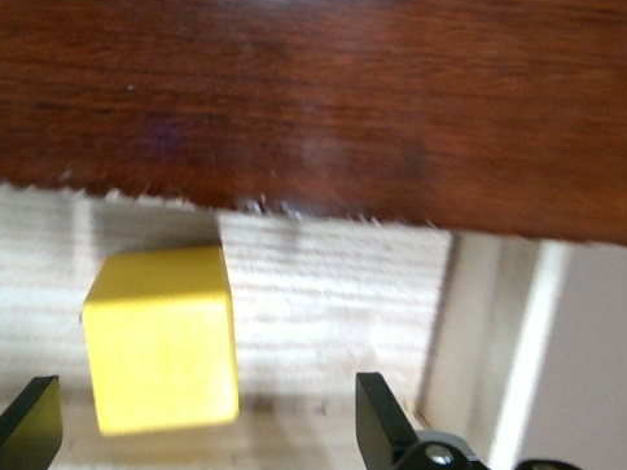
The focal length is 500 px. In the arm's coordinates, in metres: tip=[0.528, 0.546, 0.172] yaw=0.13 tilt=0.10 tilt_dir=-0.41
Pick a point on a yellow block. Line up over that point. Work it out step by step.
Yellow block: pixel (158, 307)
Where the gripper would land: (208, 374)
Error right in the image ≈ -0.015 m
Error up in the image ≈ 0.025 m
Image right, in the arm's axes = (cos(yaw), sin(yaw)) = (cos(0.13), sin(0.13)) = (0.992, 0.130)
Image up, in the arm's axes = (-sin(yaw), cos(yaw)) = (-0.130, 0.992)
Move = error right * image right + error up * image up = -0.015 * (0.992, 0.130) + 0.025 * (-0.130, 0.992) = (-0.018, 0.023) m
Goal = tip + move = (0.528, 0.546) + (-0.018, 0.023) = (0.510, 0.569) m
Distance to move = sqrt((-0.018)^2 + 0.023^2) = 0.029 m
Already lined up (within 0.02 m)? 0.029 >= 0.02, so no
